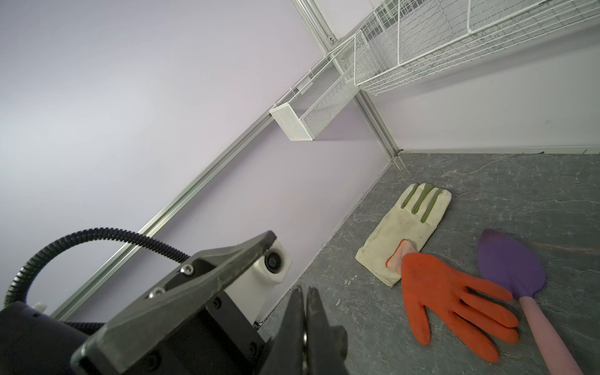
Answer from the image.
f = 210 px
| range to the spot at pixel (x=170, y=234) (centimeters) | 53.3 |
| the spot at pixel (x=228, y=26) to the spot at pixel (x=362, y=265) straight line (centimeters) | 66.4 |
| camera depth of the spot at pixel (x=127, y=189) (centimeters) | 49.0 |
